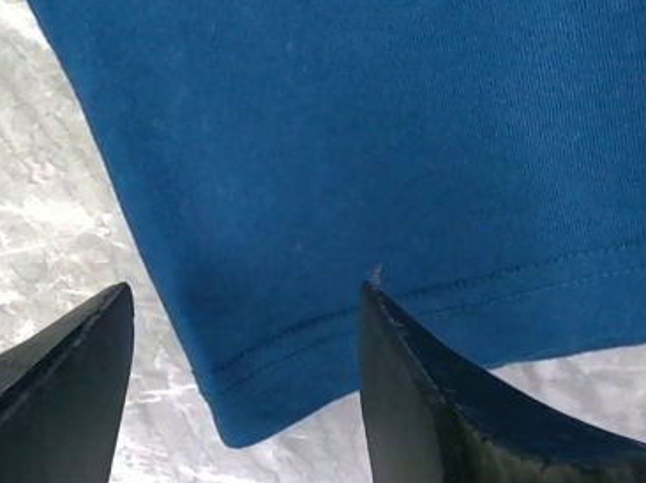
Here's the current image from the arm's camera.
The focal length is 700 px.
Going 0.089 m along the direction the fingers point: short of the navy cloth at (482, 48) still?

No.

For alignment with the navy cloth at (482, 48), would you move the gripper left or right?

right

